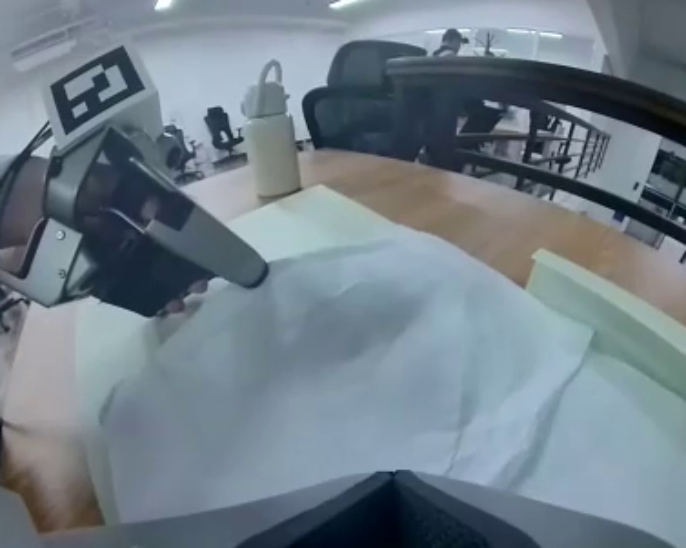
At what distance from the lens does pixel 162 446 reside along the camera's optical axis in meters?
0.136

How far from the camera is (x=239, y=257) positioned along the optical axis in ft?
0.589

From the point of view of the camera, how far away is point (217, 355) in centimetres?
17.0

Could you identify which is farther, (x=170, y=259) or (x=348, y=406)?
(x=170, y=259)

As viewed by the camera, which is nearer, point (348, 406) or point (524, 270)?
point (348, 406)

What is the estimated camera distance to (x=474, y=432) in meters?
0.115

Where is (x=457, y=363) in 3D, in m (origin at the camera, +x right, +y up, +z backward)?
(0.067, -0.052, -0.147)

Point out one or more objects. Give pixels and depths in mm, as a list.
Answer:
- sheet (350, 343): 170 mm

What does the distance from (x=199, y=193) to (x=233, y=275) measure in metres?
0.510

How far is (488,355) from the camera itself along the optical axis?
0.147 metres

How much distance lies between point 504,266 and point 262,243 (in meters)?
0.256

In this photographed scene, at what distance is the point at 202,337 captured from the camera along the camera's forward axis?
180mm

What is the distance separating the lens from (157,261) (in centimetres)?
17.7

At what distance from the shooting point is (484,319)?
0.547 feet

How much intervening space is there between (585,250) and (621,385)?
0.247 meters

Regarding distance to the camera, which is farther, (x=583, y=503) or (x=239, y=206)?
(x=239, y=206)

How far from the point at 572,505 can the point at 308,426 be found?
14.4 centimetres

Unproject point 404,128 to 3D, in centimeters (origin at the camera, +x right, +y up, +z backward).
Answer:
(16.8, 44.3, -79.6)
